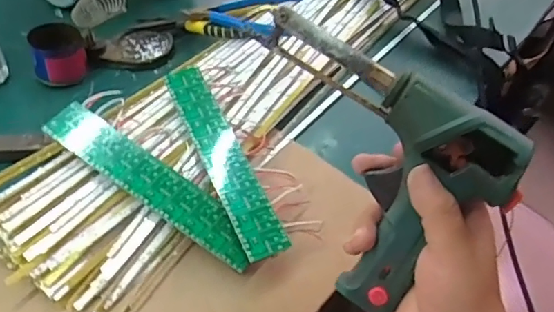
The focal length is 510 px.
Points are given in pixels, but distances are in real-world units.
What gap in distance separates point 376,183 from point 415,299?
0.074 meters

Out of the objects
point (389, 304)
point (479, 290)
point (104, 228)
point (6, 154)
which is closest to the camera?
point (479, 290)

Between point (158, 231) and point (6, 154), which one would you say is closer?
point (158, 231)

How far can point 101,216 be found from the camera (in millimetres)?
413

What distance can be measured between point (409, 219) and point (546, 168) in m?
0.975

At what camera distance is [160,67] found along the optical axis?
555 mm

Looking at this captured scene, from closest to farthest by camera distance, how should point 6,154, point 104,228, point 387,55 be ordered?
1. point 104,228
2. point 6,154
3. point 387,55

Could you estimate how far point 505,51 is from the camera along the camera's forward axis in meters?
0.531

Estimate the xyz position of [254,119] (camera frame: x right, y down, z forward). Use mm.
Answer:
(-21, -35, 485)

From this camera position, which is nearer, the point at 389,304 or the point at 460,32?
the point at 389,304

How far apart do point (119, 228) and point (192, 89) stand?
14.4cm

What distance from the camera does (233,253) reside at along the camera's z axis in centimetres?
40.2

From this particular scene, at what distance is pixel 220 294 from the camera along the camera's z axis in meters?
0.392

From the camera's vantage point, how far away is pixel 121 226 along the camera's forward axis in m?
0.412

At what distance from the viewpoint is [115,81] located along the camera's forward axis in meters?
0.541

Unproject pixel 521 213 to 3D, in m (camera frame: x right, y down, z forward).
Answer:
(0.536, 0.126, 1.124)

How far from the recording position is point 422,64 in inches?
22.54

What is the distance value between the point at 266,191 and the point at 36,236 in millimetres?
182

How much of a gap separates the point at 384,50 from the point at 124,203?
341 millimetres

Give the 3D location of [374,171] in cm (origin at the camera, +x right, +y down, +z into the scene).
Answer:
(6.1, 1.0, 31.9)

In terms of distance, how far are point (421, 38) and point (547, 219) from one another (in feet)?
2.607

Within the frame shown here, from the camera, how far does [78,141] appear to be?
42.6 centimetres

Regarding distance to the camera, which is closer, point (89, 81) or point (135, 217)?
point (135, 217)
